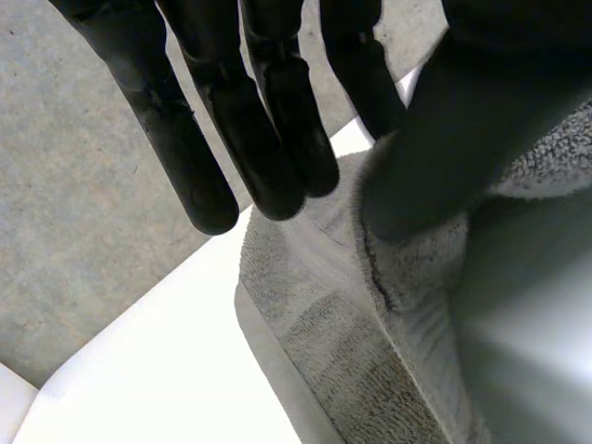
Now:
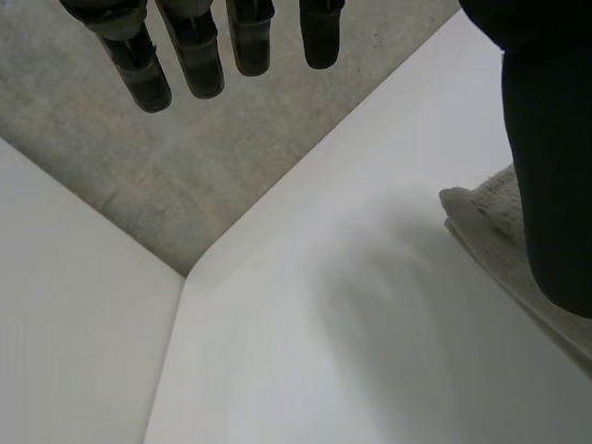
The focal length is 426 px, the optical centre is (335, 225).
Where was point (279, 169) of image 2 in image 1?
[141, 287]
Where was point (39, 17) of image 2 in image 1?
out of view
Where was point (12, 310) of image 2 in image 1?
out of view
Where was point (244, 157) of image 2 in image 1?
[109, 277]
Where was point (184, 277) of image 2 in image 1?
[37, 388]
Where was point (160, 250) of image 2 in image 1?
[16, 362]
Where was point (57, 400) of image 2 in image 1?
out of view
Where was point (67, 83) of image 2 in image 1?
out of view
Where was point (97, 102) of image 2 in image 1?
out of view
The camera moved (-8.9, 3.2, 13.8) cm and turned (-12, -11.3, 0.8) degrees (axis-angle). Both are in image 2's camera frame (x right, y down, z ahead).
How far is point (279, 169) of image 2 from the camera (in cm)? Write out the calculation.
Match in image 1: (141, 287)
Lens distortion: small
With the camera's turn undone = (141, 287) rotated by (12, 11.3, -0.8) degrees = (237, 198)
Parallax in x = 237 - 279 = -42 px
Pixels from centre = 237 - 335 = -98 px
Depth = (focal length * move right - pixels from centre * move ahead) / parallax = (426 * (-8.9) - (-98) * 13.8) / (-42) = (-3791.4 - (-1352.4)) / (-42) = -2439 / (-42) = 58.1 cm
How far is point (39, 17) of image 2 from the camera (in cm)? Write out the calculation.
Match in image 1: out of view, so can't triangulate
Estimated depth: about 46.1 cm
